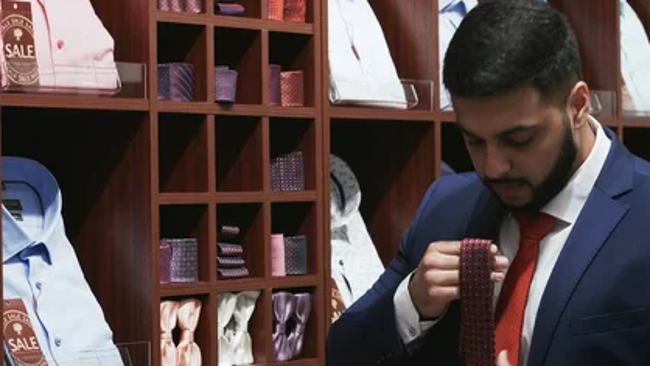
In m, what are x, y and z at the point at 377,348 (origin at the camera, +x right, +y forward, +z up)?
(0.08, 2.11, -0.26)

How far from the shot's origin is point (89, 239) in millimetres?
3343

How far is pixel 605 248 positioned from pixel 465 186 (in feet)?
1.12

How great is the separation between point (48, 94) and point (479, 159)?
4.31 ft

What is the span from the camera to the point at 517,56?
190 centimetres

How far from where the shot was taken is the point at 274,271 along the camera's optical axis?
11.1 feet

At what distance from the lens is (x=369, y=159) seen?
388cm

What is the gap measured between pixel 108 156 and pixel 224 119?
1.06 feet

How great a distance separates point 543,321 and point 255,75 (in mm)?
1544

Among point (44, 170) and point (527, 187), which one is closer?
point (527, 187)

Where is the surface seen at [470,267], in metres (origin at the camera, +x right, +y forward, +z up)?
(0.21, 1.94, -0.12)

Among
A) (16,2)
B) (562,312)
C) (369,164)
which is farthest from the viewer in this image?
(369,164)

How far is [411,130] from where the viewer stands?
374 centimetres

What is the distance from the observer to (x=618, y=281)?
76.5 inches

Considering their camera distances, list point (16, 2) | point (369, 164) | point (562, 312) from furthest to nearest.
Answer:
point (369, 164) → point (16, 2) → point (562, 312)

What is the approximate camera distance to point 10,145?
3.38 m

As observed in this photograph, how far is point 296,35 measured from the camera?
3444 millimetres

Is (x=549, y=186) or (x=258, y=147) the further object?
(x=258, y=147)

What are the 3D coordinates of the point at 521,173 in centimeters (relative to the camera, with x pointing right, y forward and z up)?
(29, 196, 1)

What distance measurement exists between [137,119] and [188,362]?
1.93 ft

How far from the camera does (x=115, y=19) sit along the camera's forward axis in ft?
10.6

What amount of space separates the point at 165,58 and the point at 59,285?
0.66m
